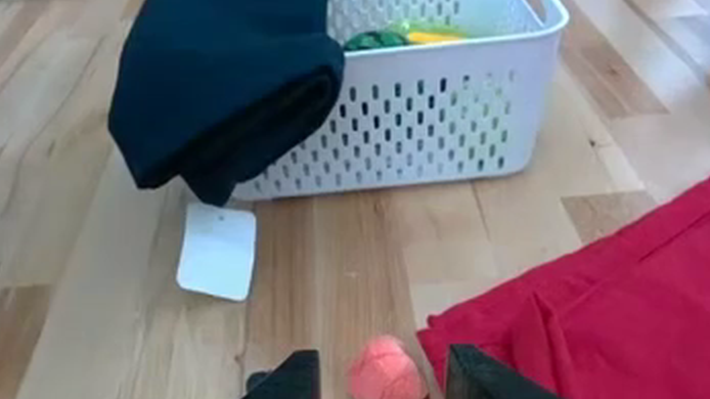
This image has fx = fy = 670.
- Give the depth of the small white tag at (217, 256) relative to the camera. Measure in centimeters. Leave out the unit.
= 32.4
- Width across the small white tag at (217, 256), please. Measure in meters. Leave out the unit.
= 0.035
